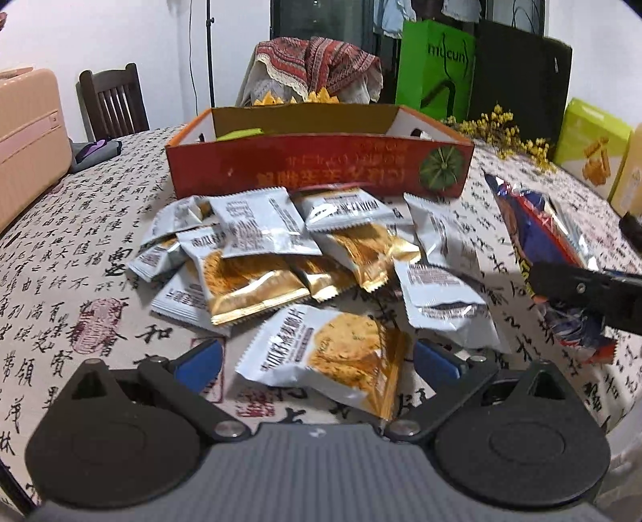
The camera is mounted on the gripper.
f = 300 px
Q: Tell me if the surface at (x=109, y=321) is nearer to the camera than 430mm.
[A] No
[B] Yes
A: B
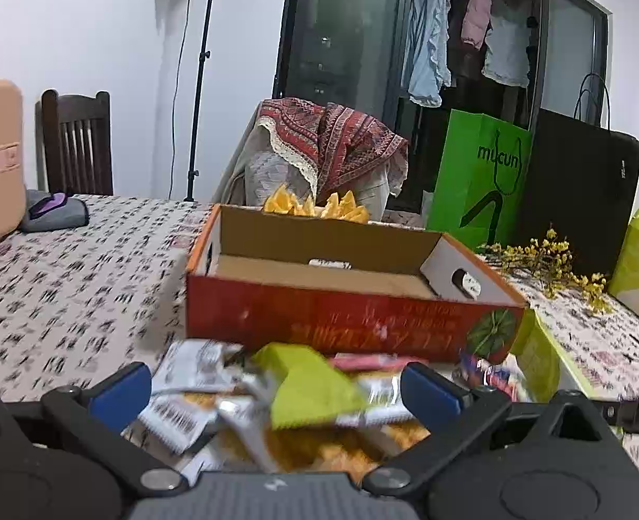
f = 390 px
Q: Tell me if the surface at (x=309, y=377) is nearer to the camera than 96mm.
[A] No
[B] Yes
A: A
